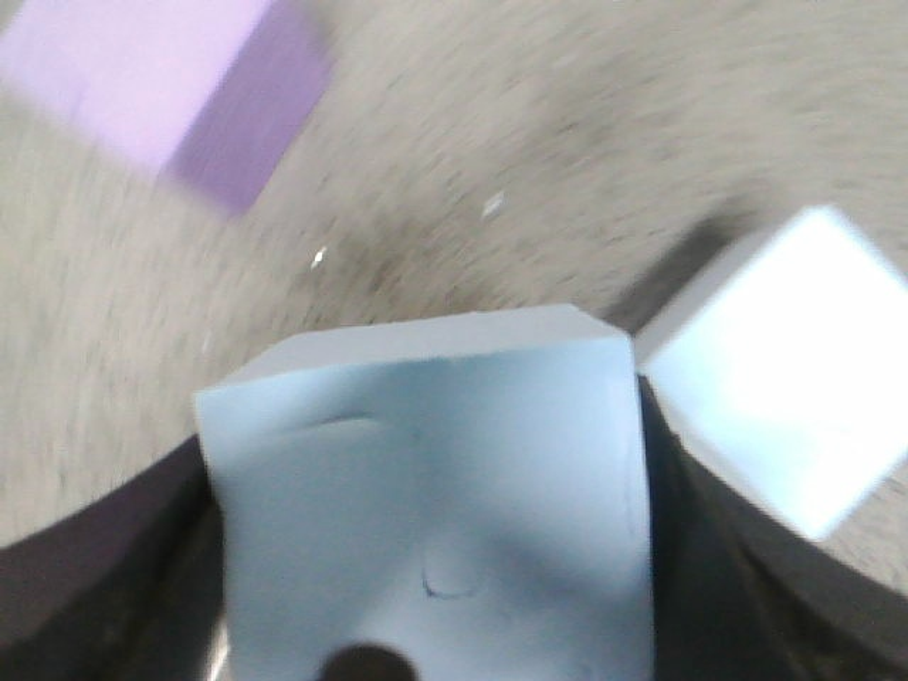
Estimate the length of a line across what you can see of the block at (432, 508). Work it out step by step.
Real size ≈ 5.4 cm
Opposite edges: (226, 529), (645, 488)
Size in the image = √((645 - 226)² + (529 - 488)²) = 421 px
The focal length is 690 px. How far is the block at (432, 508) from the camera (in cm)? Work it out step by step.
Distance from the camera = focal length · real size / size in the image = 690 · 5.4 / 421 = 8.9 cm
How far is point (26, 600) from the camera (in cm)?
6.4
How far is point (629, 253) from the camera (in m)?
0.234
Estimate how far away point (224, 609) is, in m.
0.098
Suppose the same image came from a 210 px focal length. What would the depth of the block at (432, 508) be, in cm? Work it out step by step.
Distance from the camera = focal length · real size / size in the image = 210 · 5.4 / 421 = 2.7 cm
